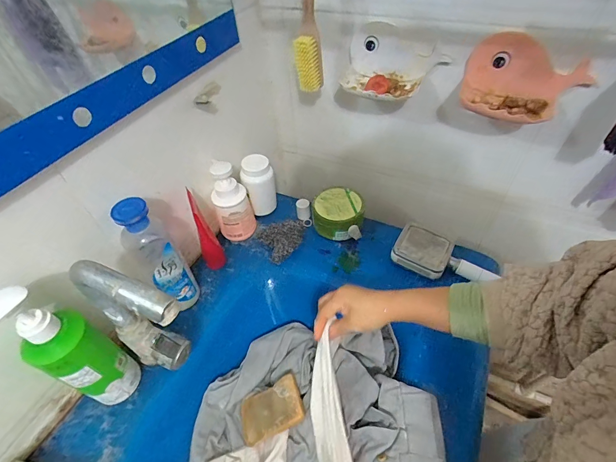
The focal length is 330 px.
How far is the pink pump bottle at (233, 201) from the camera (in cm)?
62.0
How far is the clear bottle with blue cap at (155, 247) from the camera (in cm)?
50.2
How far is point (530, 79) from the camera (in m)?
0.425
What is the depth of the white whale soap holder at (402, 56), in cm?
52.8
